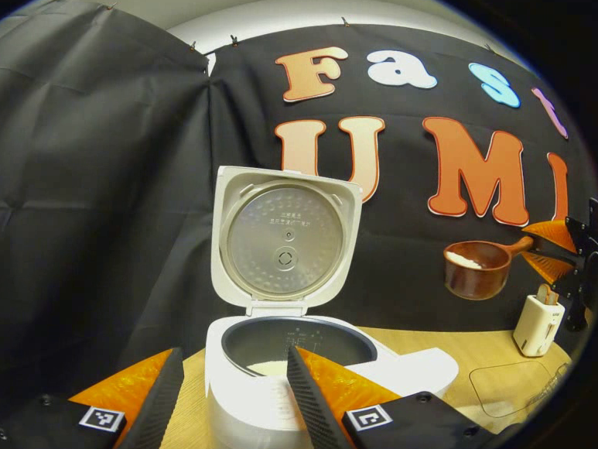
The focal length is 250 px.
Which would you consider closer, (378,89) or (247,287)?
(247,287)

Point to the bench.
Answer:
[458, 348]

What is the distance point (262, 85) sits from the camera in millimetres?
894

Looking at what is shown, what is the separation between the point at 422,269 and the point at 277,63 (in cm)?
104.7

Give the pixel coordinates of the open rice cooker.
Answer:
(279, 399)

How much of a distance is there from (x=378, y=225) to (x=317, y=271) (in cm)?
34.8

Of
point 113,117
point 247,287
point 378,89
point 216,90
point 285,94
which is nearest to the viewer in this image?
point 247,287

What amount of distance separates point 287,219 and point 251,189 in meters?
0.078

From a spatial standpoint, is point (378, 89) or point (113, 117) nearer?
point (113, 117)

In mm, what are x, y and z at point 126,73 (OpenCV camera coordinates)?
(-532, -639, 554)

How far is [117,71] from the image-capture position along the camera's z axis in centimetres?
51.8

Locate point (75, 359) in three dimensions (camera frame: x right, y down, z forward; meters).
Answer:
(-0.557, 0.403, 0.348)

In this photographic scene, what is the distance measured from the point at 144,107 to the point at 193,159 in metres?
0.296

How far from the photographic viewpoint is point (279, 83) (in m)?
0.862

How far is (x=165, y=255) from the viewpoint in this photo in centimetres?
68.2

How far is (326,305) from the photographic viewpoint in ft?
2.472

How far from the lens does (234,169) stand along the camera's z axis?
345mm

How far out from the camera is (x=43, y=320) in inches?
11.46

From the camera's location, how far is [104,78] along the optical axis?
1.542 feet

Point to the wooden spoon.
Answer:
[476,267]
